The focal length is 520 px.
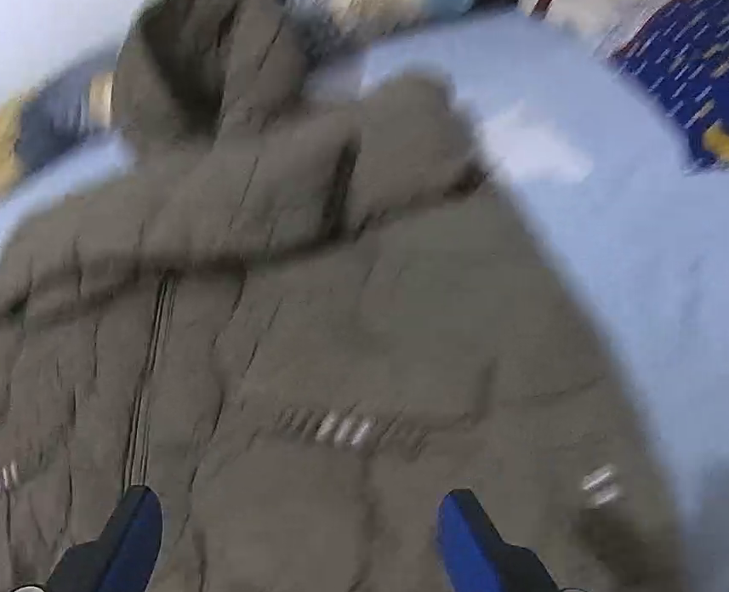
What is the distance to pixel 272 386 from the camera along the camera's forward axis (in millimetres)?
294

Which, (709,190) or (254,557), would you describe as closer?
(254,557)

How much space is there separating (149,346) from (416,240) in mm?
203

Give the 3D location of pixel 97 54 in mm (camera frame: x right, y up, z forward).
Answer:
(-505, 499, 860)

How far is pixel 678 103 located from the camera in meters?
0.453

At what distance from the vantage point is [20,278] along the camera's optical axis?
40.9 centimetres

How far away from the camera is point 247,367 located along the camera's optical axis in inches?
12.21

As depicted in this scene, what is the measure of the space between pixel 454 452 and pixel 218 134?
0.497 meters

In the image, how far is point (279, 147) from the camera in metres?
0.426

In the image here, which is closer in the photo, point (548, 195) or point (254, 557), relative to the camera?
point (254, 557)

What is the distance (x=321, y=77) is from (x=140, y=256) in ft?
1.484

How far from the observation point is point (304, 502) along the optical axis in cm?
24.3

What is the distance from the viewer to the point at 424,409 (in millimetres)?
262

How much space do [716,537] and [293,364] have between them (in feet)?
0.852

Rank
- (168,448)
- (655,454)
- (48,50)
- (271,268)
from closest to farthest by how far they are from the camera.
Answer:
(655,454)
(168,448)
(271,268)
(48,50)

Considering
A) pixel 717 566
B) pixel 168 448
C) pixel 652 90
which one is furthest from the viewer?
pixel 652 90

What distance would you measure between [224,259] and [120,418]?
0.457 ft

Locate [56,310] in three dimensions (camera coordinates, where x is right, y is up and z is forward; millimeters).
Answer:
(-263, -7, 395)

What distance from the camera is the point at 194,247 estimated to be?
378mm

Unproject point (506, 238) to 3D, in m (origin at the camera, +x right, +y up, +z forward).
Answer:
(0.097, 0.040, 0.345)

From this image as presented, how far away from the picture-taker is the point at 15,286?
0.408 metres

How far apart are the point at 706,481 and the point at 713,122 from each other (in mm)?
365

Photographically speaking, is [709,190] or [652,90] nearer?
[709,190]
